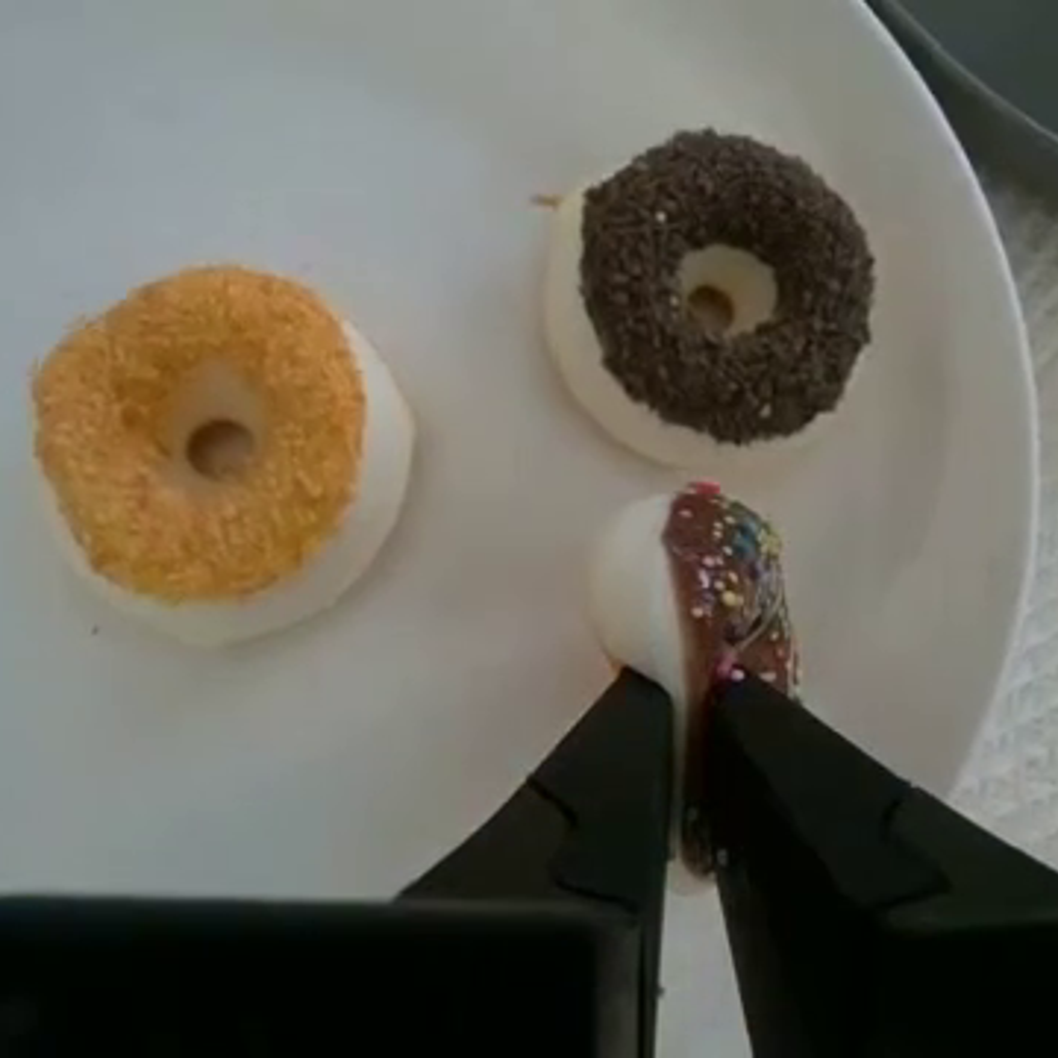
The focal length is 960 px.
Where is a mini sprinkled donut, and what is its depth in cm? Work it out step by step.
Location: (218, 407)
Edges: (142, 290), (305, 616)
Size in the image = √((305 - 142)² + (616 - 290)²) = 364 px
Actual size ≈ 4.6 cm
Distance = focal length · actual size / size in the image = 960 · 4.6 / 364 = 12.1 cm
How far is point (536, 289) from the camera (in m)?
0.147
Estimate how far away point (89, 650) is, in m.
0.131
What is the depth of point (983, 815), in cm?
15.1
